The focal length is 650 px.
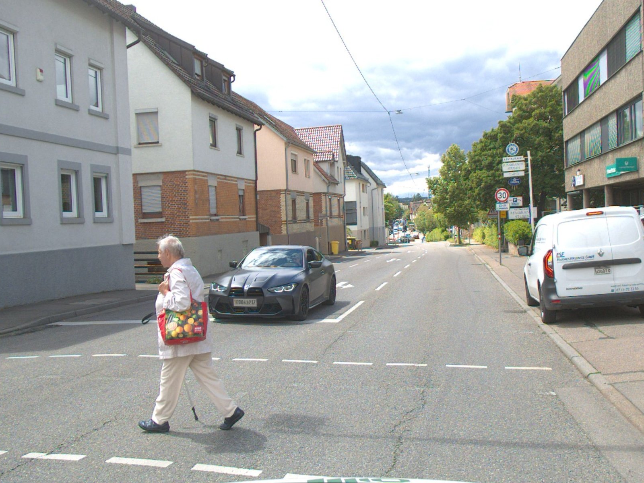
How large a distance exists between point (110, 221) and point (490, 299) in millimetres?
11710

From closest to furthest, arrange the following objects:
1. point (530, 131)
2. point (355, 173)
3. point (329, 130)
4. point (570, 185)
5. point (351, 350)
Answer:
point (351, 350) → point (570, 185) → point (530, 131) → point (329, 130) → point (355, 173)

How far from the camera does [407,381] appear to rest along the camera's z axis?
7087 mm

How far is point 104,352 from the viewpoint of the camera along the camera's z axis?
9.41m

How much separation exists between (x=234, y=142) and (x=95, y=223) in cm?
1359

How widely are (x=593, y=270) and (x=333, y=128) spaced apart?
52.2m

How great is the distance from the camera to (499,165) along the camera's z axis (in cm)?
4361

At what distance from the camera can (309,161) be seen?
49.0 metres

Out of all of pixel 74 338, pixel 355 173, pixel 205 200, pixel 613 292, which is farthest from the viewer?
pixel 355 173

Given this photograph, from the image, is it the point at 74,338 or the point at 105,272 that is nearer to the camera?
the point at 74,338

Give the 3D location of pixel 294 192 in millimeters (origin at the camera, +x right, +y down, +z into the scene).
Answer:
(-1892, -3155, 44068)

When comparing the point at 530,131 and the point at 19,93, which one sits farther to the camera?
the point at 530,131

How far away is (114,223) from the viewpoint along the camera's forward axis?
808 inches

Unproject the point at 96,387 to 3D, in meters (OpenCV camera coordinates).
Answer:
(-2.47, 1.53, 7.13)

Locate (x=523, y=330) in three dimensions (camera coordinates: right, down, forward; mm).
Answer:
(3300, 1384, 10628)

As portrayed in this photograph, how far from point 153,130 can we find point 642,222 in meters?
21.5

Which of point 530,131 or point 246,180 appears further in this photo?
point 530,131

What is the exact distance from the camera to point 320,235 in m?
55.2

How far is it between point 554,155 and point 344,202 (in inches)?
840

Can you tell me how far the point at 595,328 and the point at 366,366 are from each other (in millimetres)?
4135

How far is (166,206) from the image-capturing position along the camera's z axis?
90.1ft

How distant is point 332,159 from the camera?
188 ft

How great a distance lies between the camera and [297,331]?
11336 millimetres
